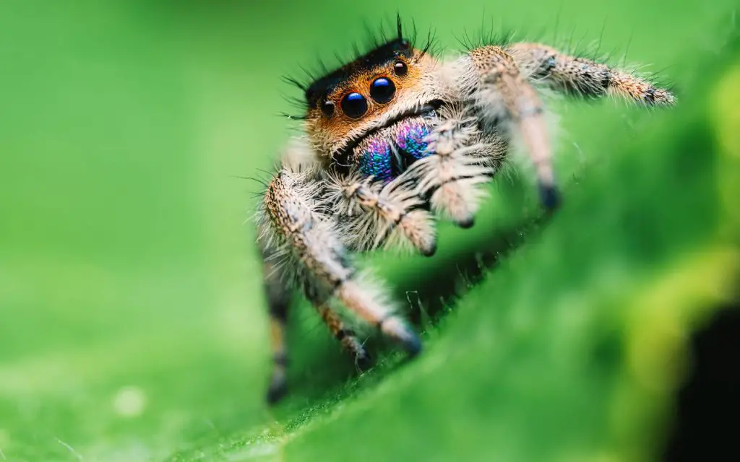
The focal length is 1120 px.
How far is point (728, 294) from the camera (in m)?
0.02
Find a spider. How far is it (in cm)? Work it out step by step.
Position in the image: (405, 167)
Edges: (266, 285), (553, 49)
Span in the image = √((553 - 266)² + (285 - 49)²) = 372 px
Physical span ≈ 1.1 cm
Distance from the camera = focal length · physical span / span in the image = 1120 · 1.1 / 372 = 3.3 cm
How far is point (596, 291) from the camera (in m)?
0.02
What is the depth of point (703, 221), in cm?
2.3
